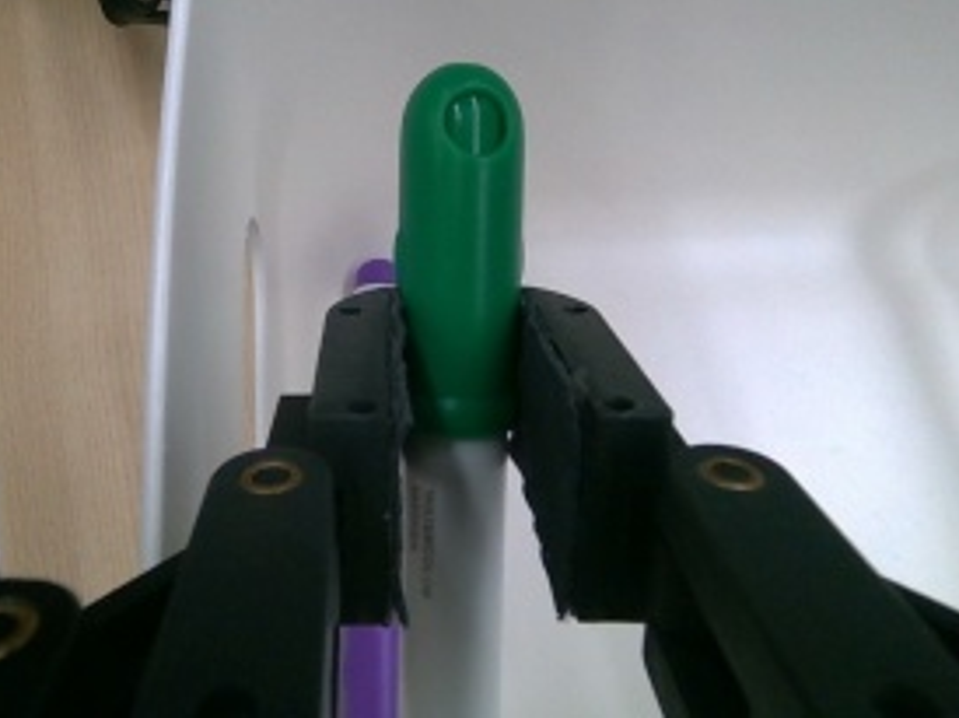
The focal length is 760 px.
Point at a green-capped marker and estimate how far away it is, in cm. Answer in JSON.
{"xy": [460, 250], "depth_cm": 9.6}
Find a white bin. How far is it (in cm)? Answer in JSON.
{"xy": [813, 61], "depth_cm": 17.0}
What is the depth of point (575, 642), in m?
0.202
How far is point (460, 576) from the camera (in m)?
0.095
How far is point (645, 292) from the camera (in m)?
0.234
